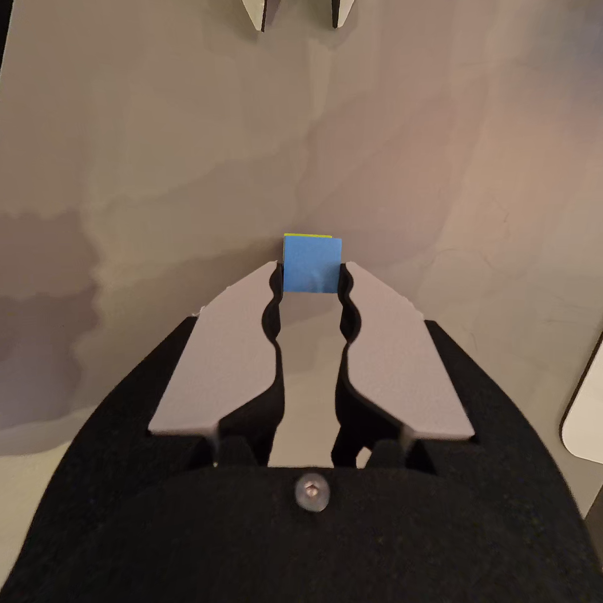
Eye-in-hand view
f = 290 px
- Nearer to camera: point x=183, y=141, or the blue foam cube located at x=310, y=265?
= blue foam cube located at x=310, y=265
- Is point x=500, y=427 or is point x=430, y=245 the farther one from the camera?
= point x=430, y=245
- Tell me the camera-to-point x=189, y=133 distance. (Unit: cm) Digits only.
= 20.7
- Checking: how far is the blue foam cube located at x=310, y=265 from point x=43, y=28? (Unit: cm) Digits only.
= 24.5
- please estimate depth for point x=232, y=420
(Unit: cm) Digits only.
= 6.6
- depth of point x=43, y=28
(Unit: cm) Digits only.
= 19.1
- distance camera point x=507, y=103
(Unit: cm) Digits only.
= 21.0
